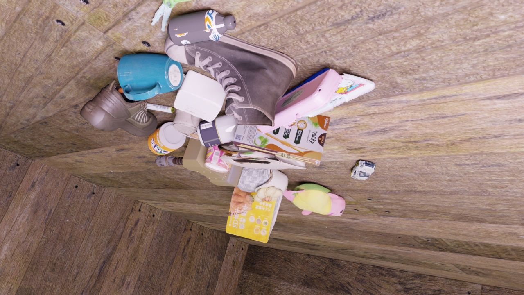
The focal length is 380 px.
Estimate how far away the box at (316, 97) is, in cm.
67.7
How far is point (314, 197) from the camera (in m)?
1.22
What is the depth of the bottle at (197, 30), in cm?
58.0
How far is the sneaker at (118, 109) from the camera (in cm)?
89.1
